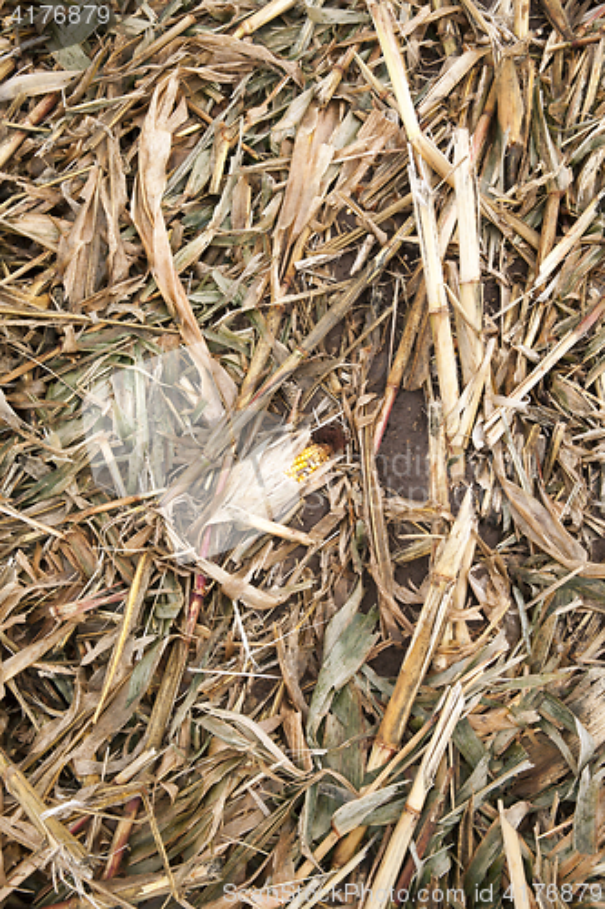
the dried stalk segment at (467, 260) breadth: 2.0 cm
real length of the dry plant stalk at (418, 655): 39.8 cm
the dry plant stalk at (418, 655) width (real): 2.3 cm
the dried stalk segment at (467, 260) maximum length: 26.8 cm
